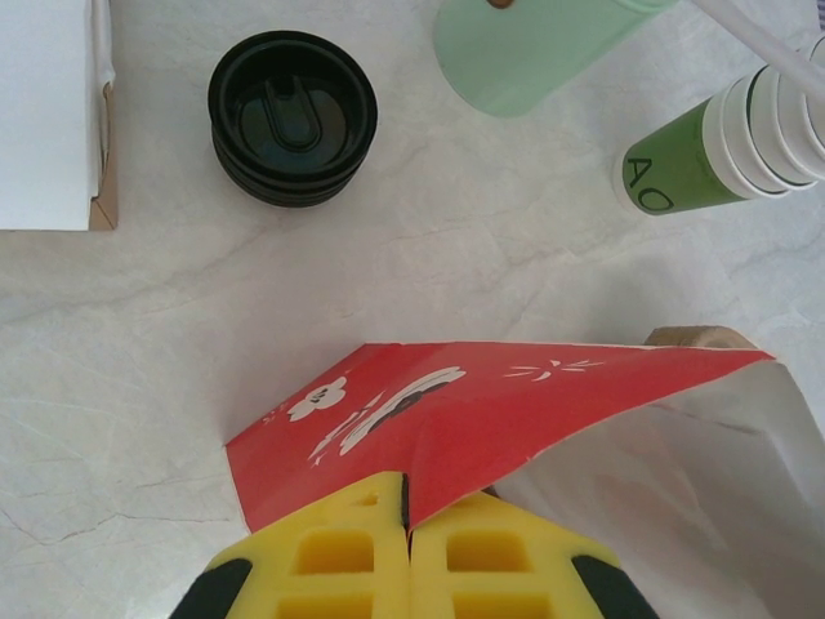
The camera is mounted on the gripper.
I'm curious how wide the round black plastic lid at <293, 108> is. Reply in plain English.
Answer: The span of the round black plastic lid at <293, 108> from edge to edge is 88 millimetres.
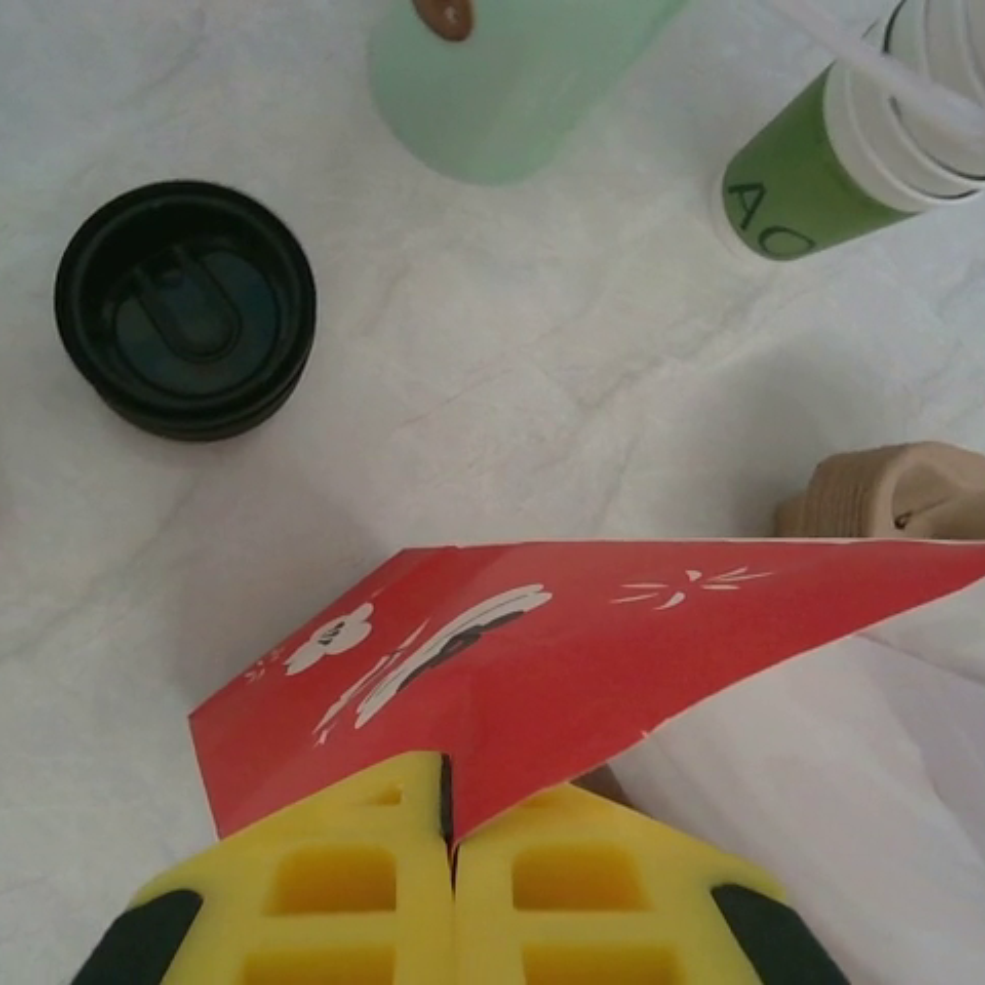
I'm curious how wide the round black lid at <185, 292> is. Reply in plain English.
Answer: The span of the round black lid at <185, 292> from edge to edge is 92 millimetres.
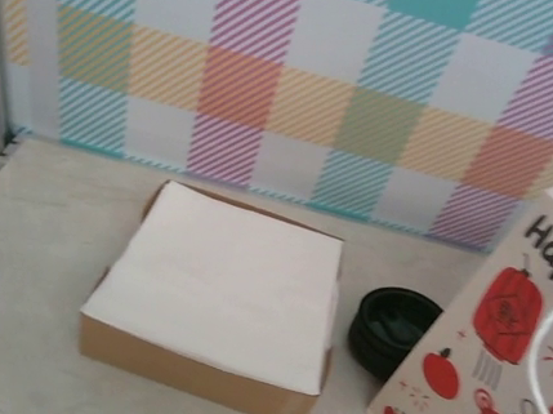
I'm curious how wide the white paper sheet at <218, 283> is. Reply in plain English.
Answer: The span of the white paper sheet at <218, 283> from edge to edge is 196 millimetres.
